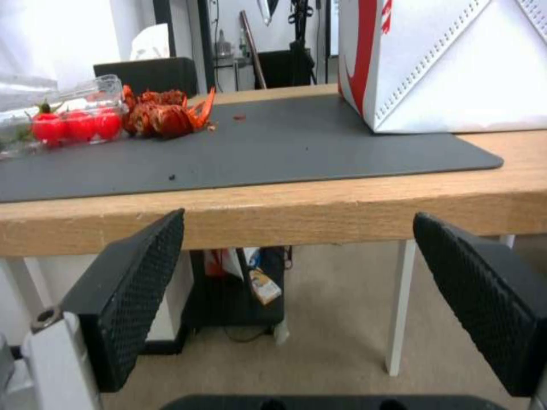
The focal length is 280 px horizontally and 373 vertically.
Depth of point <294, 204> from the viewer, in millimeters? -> about 176 millimeters
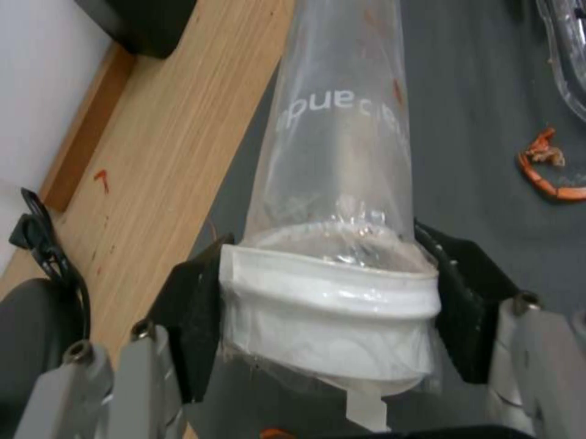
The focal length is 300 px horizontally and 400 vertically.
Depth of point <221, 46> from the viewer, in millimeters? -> about 271 millimeters
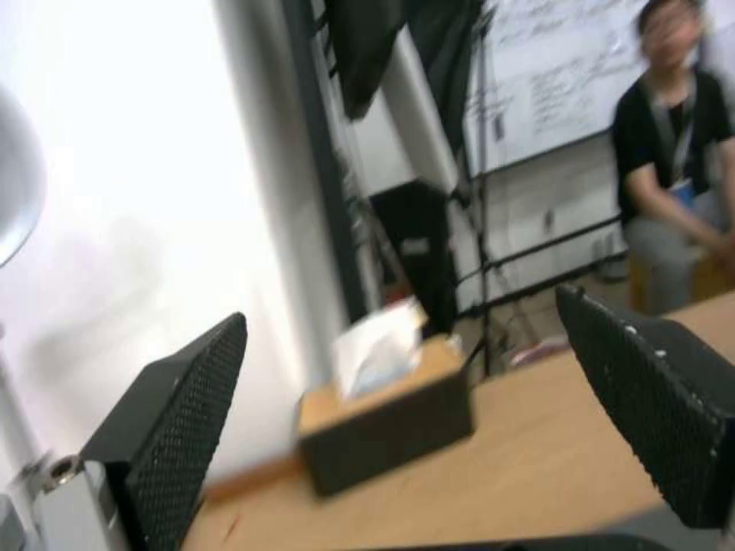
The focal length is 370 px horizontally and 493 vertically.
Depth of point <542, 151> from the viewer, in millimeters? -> about 2382 millimeters
